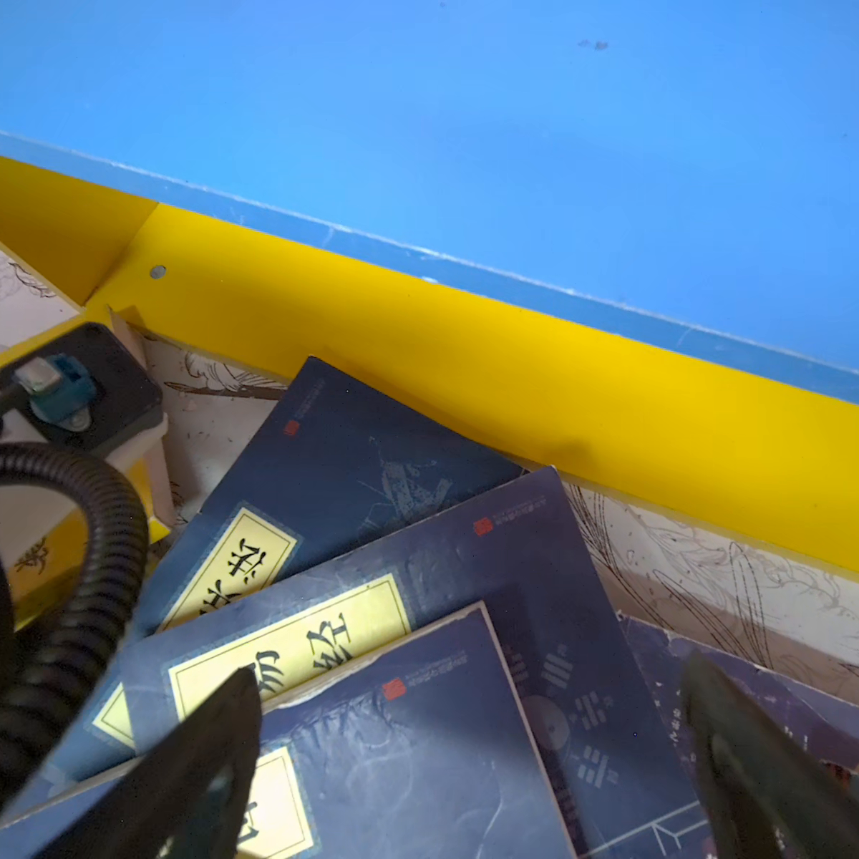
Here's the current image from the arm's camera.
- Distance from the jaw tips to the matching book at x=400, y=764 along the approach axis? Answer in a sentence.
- The forward offset of the matching book at x=400, y=764 from the gripper's fingertips along the gripper's axis is 36mm.
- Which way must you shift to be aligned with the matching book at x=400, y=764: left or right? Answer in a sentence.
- The side of the gripper that the matching book at x=400, y=764 is on is the left.
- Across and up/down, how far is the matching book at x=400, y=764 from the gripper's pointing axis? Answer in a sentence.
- The in-plane displacement from the gripper axis to the matching book at x=400, y=764 amounts to 25mm left and 83mm down.
